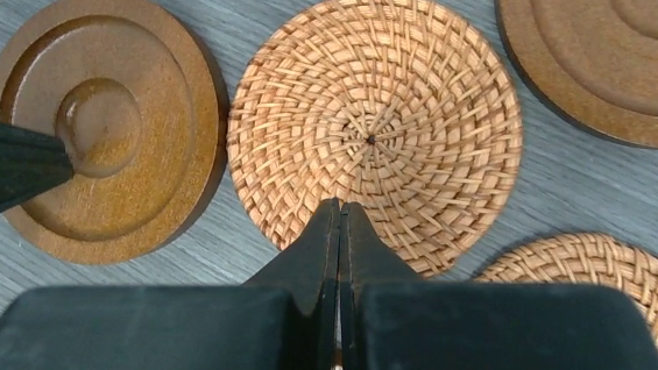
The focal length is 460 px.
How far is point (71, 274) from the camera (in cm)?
19.3
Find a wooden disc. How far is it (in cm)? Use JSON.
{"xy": [103, 73], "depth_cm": 18.3}
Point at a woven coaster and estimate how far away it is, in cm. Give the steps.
Location: (377, 102)
Edge pixels: (235, 101), (520, 153)
Size in pixels = sqrt((520 - 235)^2 + (153 - 101)^2) = 290 px
Real size: about 10.5 cm
Depth = focal length * real size / size in pixels = 460 * 10.5 / 290 = 16.7 cm
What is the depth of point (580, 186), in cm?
15.5
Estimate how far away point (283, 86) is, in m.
0.171
